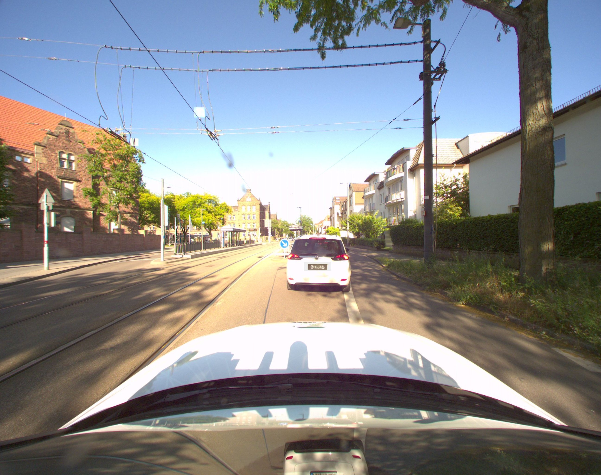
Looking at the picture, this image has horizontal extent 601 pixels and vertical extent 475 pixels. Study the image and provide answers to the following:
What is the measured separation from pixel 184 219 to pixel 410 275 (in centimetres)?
5463

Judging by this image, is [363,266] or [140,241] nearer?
[363,266]

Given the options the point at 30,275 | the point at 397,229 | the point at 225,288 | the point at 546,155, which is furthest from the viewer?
the point at 397,229

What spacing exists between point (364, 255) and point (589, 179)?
1243 centimetres

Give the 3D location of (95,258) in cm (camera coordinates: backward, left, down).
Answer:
(-1868, 1734, 180)

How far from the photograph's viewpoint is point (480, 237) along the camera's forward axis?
9.93 m

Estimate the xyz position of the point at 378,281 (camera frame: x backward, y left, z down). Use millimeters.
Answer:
(-7829, -2573, 1564)

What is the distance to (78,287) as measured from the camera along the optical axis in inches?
301

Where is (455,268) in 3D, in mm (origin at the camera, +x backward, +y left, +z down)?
(-6361, -4254, 902)

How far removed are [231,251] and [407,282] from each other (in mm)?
23607

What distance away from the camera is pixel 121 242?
25133 mm

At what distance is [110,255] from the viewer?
22163 mm

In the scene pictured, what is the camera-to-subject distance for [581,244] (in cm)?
652

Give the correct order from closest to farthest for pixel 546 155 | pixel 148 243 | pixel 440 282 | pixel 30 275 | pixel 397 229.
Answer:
pixel 546 155 < pixel 440 282 < pixel 30 275 < pixel 397 229 < pixel 148 243

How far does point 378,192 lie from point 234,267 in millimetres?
28269

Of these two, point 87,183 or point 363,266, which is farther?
point 87,183

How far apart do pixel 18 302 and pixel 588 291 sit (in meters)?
12.5

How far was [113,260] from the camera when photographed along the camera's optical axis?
56.0 feet

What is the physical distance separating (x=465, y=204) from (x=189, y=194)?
59.3m

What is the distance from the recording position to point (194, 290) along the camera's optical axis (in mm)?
6772

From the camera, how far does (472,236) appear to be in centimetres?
1035

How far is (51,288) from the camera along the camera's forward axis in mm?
7493

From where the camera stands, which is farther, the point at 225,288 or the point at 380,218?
the point at 380,218
